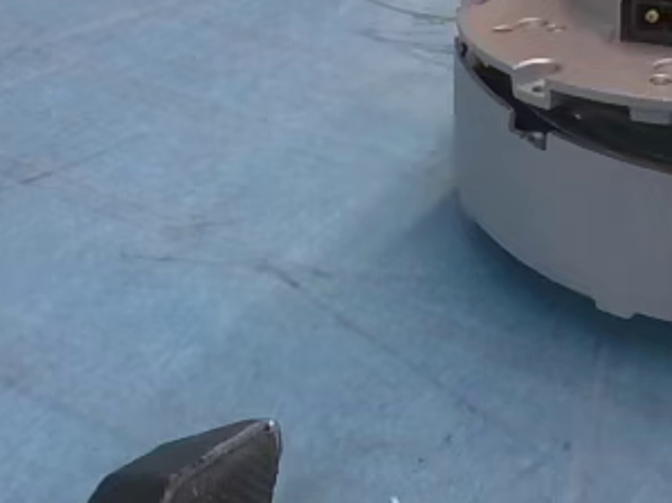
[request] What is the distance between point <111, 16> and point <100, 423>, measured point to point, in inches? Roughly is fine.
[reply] It comes to 6 in.
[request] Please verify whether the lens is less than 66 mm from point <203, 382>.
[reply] No
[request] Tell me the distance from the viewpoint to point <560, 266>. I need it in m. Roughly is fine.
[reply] That's 0.13 m.
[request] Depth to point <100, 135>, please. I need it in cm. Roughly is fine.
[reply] It's about 20 cm away.
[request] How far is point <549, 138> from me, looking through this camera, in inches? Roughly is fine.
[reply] Around 5 in.
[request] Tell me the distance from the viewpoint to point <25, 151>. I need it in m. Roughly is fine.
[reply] It's roughly 0.19 m from the lens.
